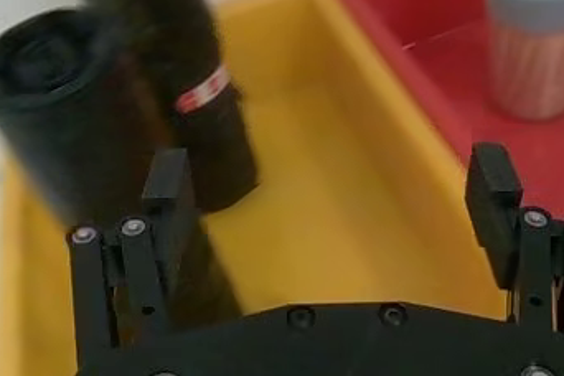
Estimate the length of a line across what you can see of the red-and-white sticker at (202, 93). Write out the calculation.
Real size ≈ 2.8 cm
Edge pixels: (178, 112), (228, 73)
Size in pixels = √((228 - 178)² + (112 - 73)²) = 63 px
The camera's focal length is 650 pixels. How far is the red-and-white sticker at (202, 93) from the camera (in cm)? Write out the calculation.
Distance = focal length × real size / size in pixels = 650 × 2.8 / 63 = 28.9 cm
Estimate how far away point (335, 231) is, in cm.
31.3
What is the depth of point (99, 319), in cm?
12.8
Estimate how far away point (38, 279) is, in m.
0.25
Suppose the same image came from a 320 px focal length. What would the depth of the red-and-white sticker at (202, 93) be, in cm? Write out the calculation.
Distance = focal length × real size / size in pixels = 320 × 2.8 / 63 = 14.2 cm
